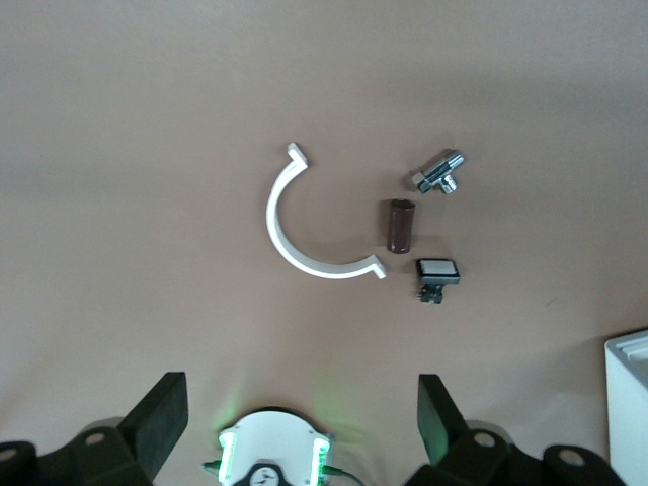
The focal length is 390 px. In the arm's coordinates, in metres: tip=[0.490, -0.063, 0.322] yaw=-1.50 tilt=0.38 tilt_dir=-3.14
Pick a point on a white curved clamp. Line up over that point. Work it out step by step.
White curved clamp: pixel (309, 265)
Where the gripper would land: (323, 174)
Error right in the image ≈ -0.021 m
Error up in the image ≈ -0.117 m
Image right, in the arm's axes = (cos(yaw), sin(yaw)) = (cos(-1.50), sin(-1.50)) = (0.071, -0.997)
Image up, in the arm's axes = (-sin(yaw), cos(yaw)) = (0.997, 0.071)
Move = error right · image right + error up · image up = -0.021 · (0.071, -0.997) + (-0.117) · (0.997, 0.071) = (-0.118, 0.013) m
New position = tip + move = (0.490, -0.063) + (-0.118, 0.013) = (0.372, -0.050) m
Length of the move = √((-0.118)² + 0.013²) = 0.119 m
Lined up already (within 0.02 m)? 0.119 ≥ 0.02, so no
